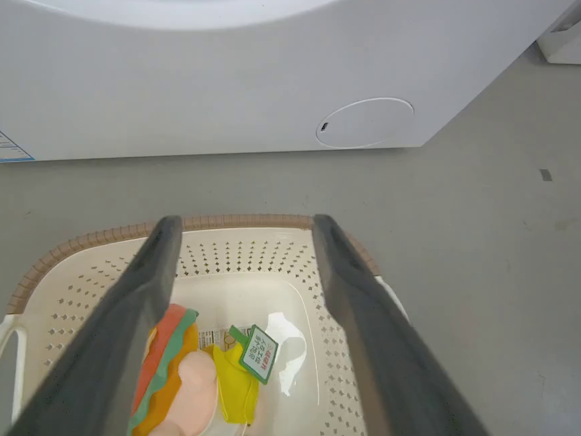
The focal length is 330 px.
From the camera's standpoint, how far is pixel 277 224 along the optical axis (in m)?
0.286

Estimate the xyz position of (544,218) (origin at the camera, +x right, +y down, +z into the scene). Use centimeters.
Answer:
(37.3, 0.0, 52.0)

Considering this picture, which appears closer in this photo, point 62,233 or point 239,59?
point 239,59

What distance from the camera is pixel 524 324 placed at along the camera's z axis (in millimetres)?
461

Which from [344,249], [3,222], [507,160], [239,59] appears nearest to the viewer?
[344,249]

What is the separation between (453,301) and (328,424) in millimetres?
225

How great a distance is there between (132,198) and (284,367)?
0.947 ft

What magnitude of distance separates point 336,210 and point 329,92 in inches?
6.94

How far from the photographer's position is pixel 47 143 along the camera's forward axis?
0.358 metres

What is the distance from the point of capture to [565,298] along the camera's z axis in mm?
482

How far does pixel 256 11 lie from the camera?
0.242m

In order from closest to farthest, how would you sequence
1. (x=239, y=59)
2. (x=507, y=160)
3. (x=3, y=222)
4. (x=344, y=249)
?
(x=344, y=249) < (x=239, y=59) < (x=3, y=222) < (x=507, y=160)

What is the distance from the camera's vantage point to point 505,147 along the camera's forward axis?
55.2cm

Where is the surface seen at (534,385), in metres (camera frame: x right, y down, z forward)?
(0.301, 0.207, 0.437)

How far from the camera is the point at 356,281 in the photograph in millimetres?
80

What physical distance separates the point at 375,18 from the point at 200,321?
35.2 cm

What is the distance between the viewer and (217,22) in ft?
0.796

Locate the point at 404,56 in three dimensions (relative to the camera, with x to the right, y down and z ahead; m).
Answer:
(0.102, -0.146, 0.304)

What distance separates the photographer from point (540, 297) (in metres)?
0.476

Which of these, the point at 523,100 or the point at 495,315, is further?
the point at 523,100

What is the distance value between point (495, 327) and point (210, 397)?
36.8 centimetres

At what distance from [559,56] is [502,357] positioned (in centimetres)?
52.7

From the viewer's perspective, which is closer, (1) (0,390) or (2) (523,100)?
(1) (0,390)
